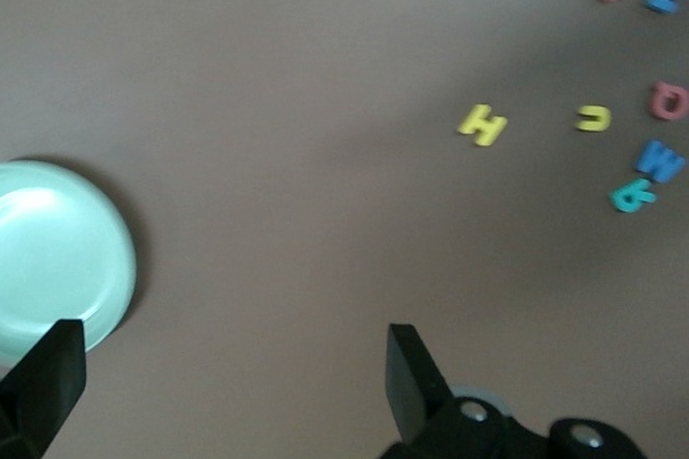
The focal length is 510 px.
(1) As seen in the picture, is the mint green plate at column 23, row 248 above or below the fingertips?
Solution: Above.
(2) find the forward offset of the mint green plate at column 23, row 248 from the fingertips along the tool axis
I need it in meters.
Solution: Roughly 0.329 meters.
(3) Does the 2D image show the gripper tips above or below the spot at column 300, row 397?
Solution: Above.
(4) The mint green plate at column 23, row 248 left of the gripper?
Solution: Yep.
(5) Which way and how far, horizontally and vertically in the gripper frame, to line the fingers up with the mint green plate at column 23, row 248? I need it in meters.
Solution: Left 0.231 meters and down 0.057 meters.
